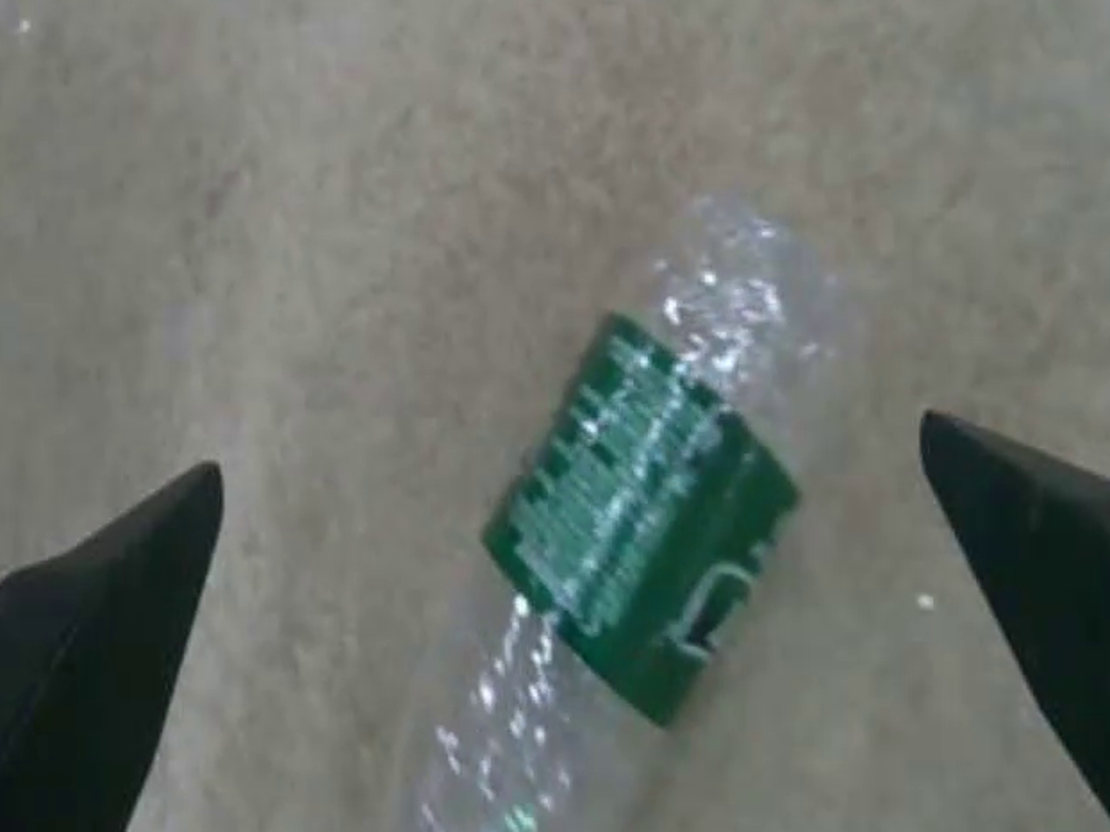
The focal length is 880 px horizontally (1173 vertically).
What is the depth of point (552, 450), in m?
0.208
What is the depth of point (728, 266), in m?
0.215
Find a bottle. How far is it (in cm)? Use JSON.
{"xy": [632, 532], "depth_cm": 19.4}
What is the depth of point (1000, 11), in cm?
26.9
